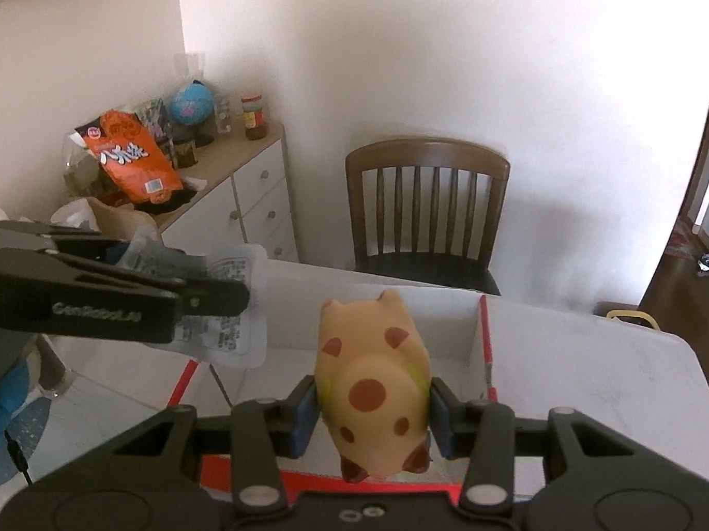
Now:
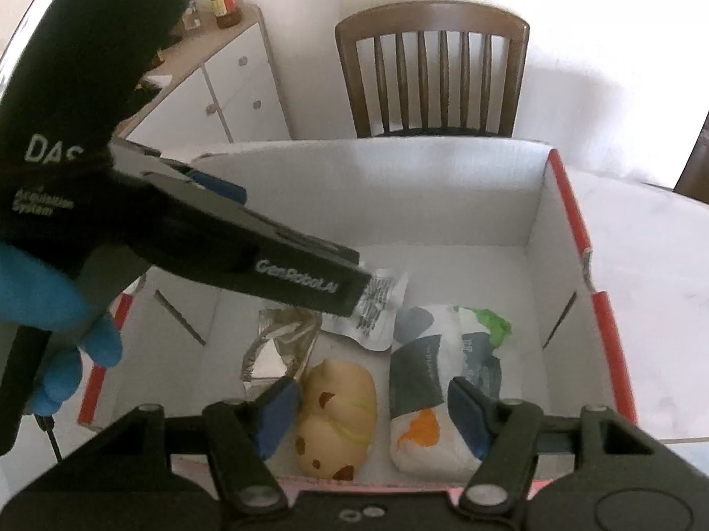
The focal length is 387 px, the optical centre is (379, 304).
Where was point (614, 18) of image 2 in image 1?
[590, 154]
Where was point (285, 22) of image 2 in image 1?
[303, 141]
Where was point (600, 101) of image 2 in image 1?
[573, 231]
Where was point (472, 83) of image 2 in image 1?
[458, 215]
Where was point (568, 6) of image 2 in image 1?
[549, 146]
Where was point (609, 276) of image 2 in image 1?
hidden
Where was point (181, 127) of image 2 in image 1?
[205, 231]
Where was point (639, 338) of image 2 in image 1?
hidden
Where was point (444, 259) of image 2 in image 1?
hidden
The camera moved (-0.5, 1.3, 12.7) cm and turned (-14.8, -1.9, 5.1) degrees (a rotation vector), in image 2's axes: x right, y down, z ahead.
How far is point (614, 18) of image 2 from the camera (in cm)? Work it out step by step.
In image 1: (590, 154)
Lens distortion: too large to triangulate
Depth ≈ 57.8 cm
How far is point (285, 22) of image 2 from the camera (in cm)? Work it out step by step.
In image 1: (303, 141)
Lens distortion: too large to triangulate
Depth ≈ 74.9 cm
